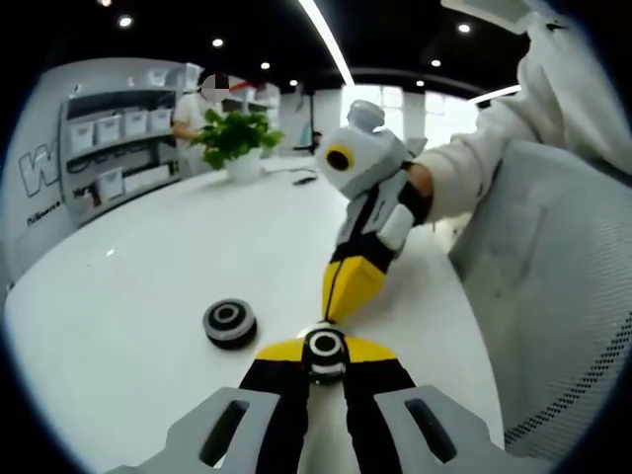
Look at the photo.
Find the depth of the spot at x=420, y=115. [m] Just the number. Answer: 4.143
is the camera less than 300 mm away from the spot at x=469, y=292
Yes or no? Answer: Yes
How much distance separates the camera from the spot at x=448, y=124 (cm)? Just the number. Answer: 398.8
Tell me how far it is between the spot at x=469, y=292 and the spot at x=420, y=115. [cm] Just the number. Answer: 557.4
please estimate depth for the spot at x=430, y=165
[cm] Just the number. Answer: 19.5
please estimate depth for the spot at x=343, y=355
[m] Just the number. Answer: 0.113
